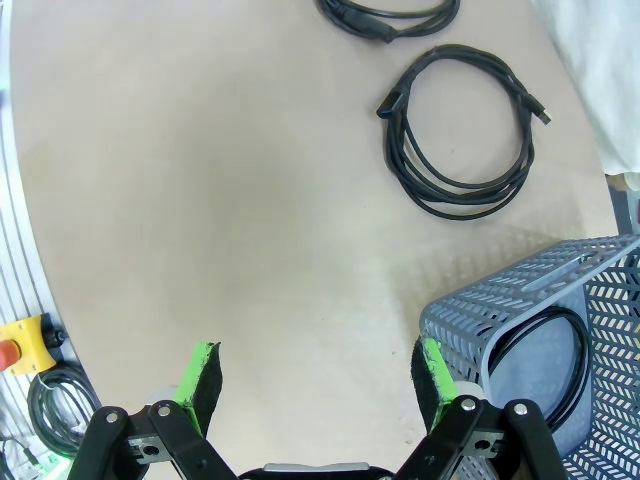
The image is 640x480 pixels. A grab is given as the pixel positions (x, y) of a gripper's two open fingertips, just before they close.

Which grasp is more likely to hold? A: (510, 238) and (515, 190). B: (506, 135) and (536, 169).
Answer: B

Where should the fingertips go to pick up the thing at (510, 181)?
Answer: [[489, 167], [511, 211]]

